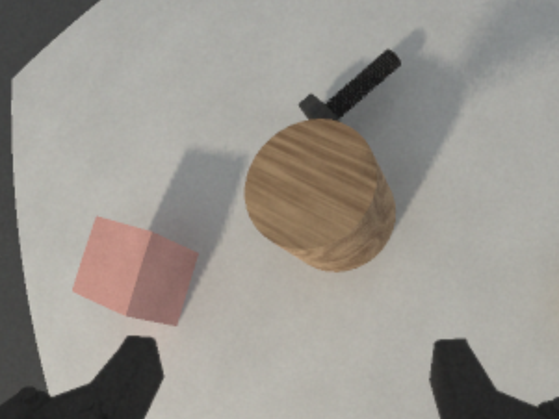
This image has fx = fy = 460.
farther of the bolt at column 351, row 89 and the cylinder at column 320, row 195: bolt
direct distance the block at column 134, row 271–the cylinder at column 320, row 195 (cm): 9.7
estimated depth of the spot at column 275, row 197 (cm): 18.9
